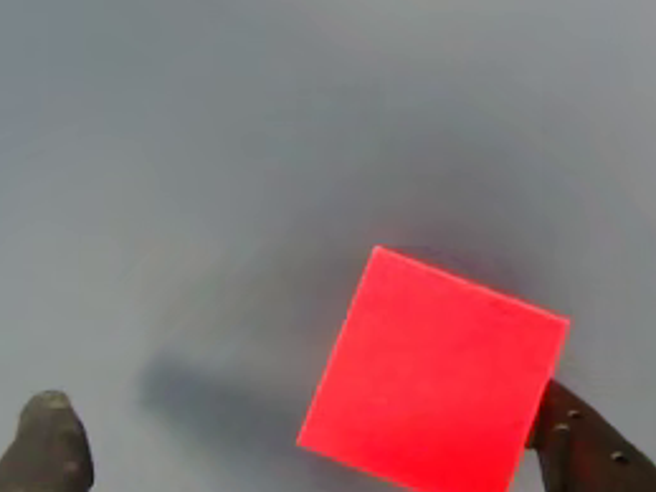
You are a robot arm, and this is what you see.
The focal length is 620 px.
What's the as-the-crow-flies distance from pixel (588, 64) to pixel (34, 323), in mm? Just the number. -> 134
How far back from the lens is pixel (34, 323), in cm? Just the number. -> 14.2
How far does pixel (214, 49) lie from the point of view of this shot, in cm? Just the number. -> 14.1
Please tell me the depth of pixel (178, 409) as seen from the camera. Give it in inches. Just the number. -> 5.5
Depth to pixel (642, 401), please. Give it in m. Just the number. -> 0.133
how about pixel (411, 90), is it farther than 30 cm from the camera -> Nope
